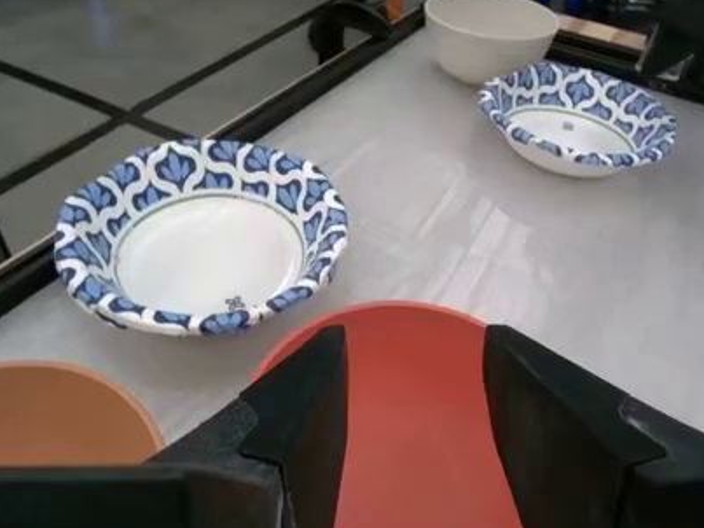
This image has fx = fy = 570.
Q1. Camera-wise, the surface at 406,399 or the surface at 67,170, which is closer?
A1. The surface at 406,399

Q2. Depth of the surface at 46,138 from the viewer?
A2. 1.770 meters

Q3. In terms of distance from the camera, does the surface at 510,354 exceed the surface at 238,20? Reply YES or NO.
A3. NO

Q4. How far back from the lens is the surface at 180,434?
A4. 0.308 meters

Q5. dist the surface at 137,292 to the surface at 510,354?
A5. 0.324 meters

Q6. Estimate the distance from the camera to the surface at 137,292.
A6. 0.370 meters

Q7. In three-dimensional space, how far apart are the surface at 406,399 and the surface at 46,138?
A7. 1.830 meters

